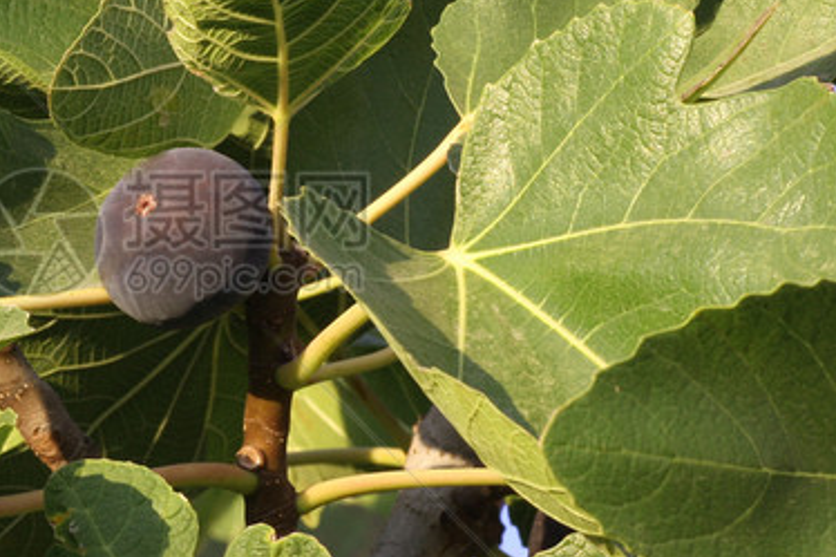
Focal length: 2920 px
gripper aperture needed for the ripening fig (cm)? 4.7
How far does the branch at (421, 555) sit from the ripening fig at (184, 238) (cm)? 19.7
Distance of the ripening fig from the lens (cm)? 71.3
Give me the depth of the branch at (421, 555). (in cm) 87.1
